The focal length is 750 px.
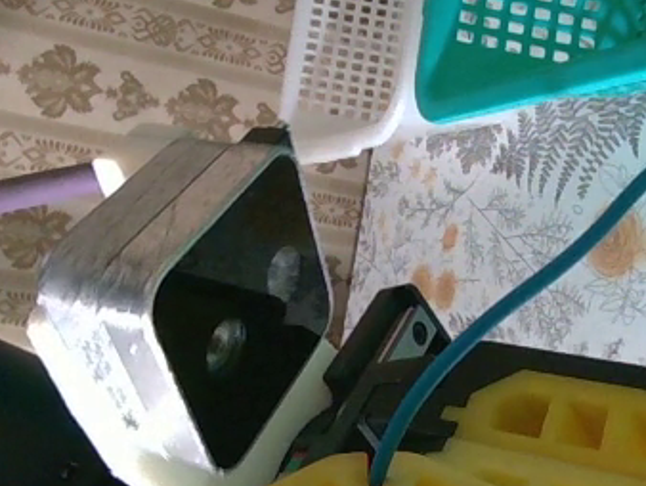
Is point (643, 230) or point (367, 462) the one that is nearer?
point (367, 462)

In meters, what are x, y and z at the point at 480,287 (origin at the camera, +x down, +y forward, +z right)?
(0.030, 0.500, 0.106)

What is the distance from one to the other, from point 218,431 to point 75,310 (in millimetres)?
29

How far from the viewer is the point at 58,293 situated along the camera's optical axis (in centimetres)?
10.8

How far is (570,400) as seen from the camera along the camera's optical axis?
0.439 ft

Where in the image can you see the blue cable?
(570, 257)

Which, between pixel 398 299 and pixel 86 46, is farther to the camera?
pixel 86 46

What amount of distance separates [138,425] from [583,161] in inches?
13.86

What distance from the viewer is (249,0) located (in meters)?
0.748

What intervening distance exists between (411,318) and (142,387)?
0.287 feet

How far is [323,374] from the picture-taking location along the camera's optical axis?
17.0 centimetres

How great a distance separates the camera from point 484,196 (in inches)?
20.12

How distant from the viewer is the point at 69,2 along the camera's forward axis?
0.695 meters

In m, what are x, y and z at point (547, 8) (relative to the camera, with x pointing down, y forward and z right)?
(-0.127, 0.392, 0.122)

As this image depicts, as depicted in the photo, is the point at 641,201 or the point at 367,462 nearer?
the point at 367,462

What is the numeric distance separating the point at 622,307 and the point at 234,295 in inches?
11.93

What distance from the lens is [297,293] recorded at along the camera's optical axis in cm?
13.5

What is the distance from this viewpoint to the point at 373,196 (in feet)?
2.294
